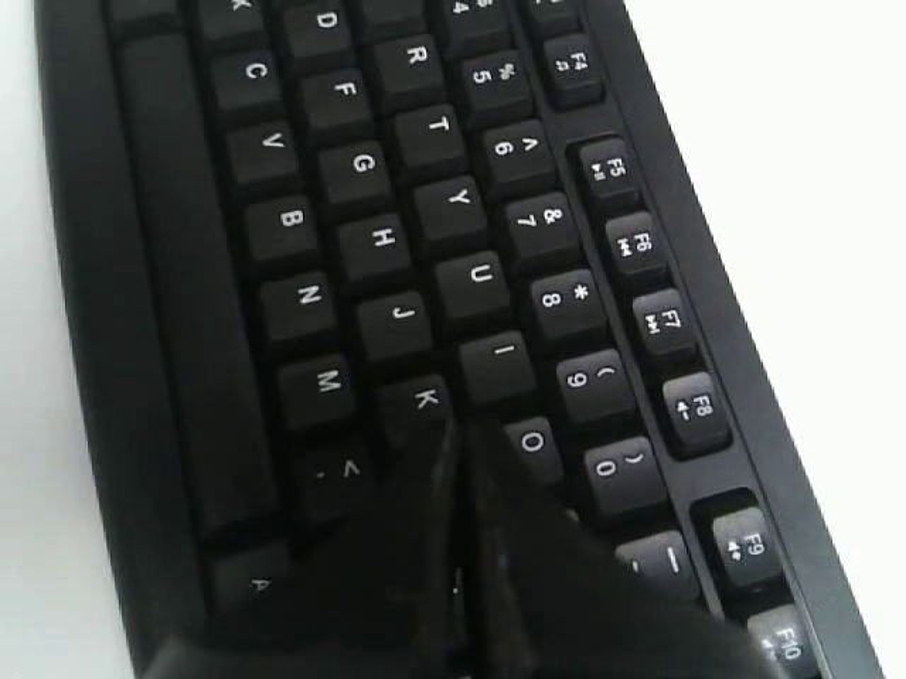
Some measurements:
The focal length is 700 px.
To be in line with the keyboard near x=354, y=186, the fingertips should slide 23 millimeters left.
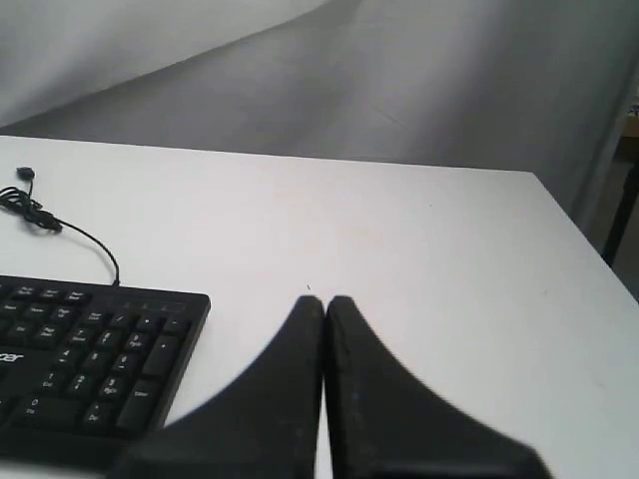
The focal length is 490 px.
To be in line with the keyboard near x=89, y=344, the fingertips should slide 153 millimeters left.
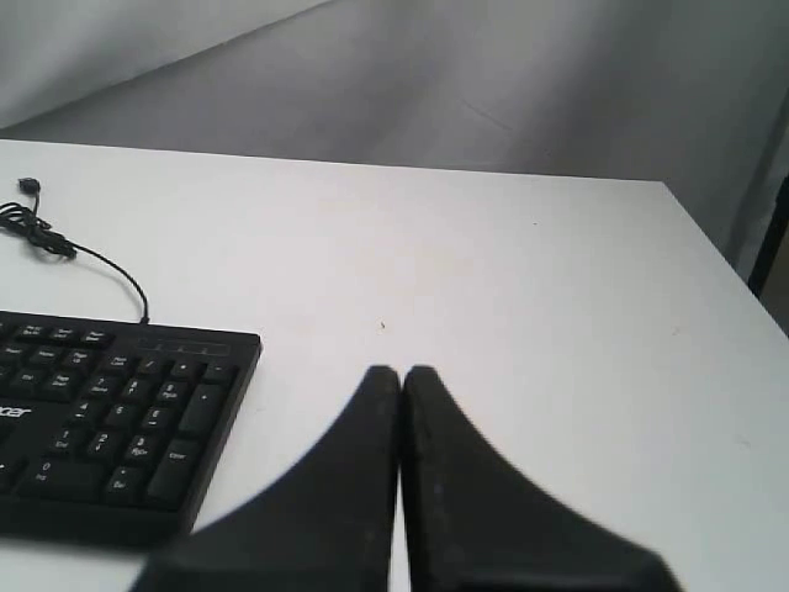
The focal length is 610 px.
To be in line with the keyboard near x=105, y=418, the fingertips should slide 149 millimeters left.
